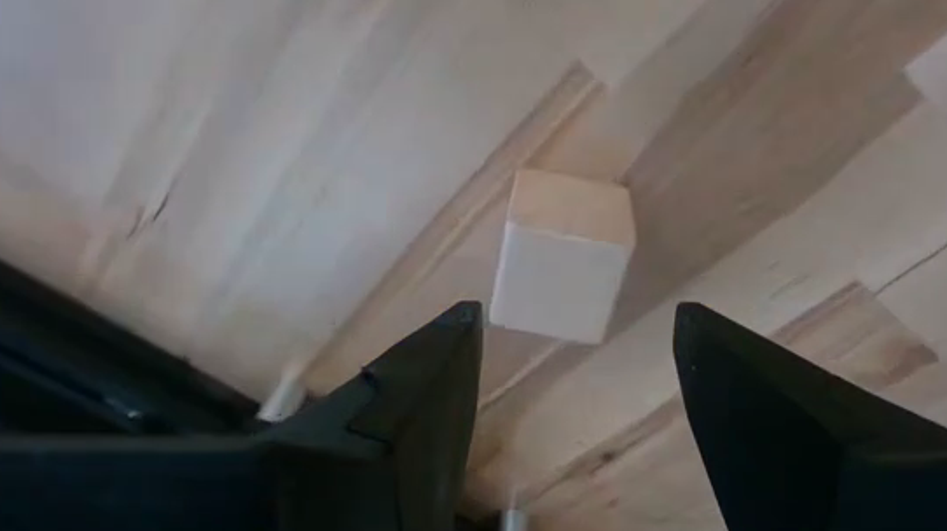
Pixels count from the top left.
**Question:** Give me the longest visible dimension of the tan cube at 570,219.
**Answer:** About 40 millimeters

**Question:** Let's figure out how wide the tan cube at 570,219 is.
**Answer:** About 28 millimeters

